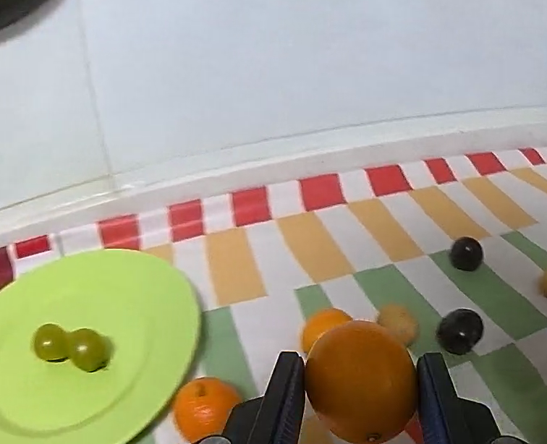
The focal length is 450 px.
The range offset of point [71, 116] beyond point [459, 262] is 5.2 centimetres.
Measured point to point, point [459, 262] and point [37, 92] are 40.0 centimetres apart.
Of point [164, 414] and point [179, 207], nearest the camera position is point [164, 414].
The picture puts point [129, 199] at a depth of 42.0 centimetres.
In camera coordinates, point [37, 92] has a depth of 36.0 centimetres.
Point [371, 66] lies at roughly 43.6 centimetres from the camera.
